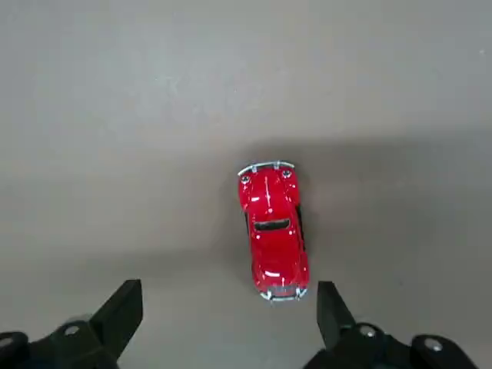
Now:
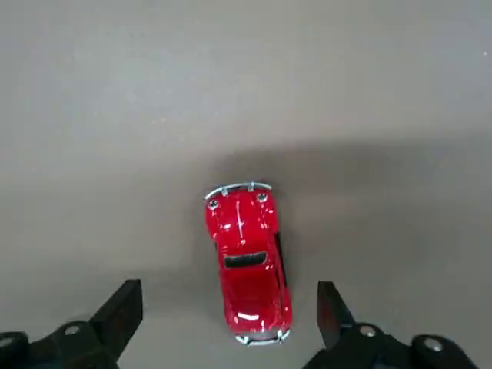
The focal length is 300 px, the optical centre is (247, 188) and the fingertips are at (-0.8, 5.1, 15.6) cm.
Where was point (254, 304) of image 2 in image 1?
[278, 263]
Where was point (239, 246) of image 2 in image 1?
[267, 214]
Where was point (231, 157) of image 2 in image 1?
[259, 146]
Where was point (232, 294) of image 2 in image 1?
[260, 254]
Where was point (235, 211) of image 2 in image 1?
[264, 185]
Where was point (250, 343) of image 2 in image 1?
[272, 299]
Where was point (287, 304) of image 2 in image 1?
[305, 265]
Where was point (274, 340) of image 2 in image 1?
[293, 298]
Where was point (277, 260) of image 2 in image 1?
[298, 229]
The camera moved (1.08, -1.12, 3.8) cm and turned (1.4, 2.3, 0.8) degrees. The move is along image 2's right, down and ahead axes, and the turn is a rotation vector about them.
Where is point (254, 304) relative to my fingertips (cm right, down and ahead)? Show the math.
Same point in image 1: (278, 263)
Lens distortion: small
Without the rotation = (278, 263) rotated by (-1.4, -2.3, -0.8) degrees = (267, 270)
Parallax in y = 270 - 304 = -34 px
Pixels from centre = 270 - 188 = 82 px
Depth = (focal length × move down - pixels from centre × move ahead) / parallax = (300 × (-1.12) - 82 × 3.8) / (-34) = (-336 - 311.6) / (-34) = -647.6 / (-34) = 19.0 cm
Right of the camera = (x - centre x) × depth / focal length = (254 - 247) × 19.0 / 300 = 0.4 cm
Down from the camera = (y - centre y) × depth / focal length = (304 - 188) × 19.0 / 300 = 7.3 cm
Offset = (right, down, depth) - fingertips = (0.4, 7.3, 19.0) - (-0.8, 5.1, 15.6) = (1.2, 2.2, 3.4) cm
Would closing now pinch that exact spot? no
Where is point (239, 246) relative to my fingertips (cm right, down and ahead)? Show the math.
Same point in image 1: (267, 214)
Lens distortion: small
Without the rotation = (267, 214) rotated by (-1.4, -2.3, -0.8) degrees = (255, 221)
Parallax in y = 221 - 246 = -25 px
Pixels from centre = 221 - 188 = 33 px
Depth = (focal length × move down - pixels from centre × move ahead) / parallax = (300 × (-1.12) - 33 × 3.8) / (-25) = (-336 - 125.4) / (-25) = -461.4 / (-25) = 18.5 cm
Right of the camera = (x - centre x) × depth / focal length = (239 - 247) × 18.5 / 300 = -0.5 cm
Down from the camera = (y - centre y) × depth / focal length = (246 - 188) × 18.5 / 300 = 3.6 cm
Offset = (right, down, depth) - fingertips = (-0.5, 3.6, 18.5) - (-0.8, 5.1, 15.6) = (0.3, -1.5, 2.9) cm
Would closing now pinch that exact spot? no
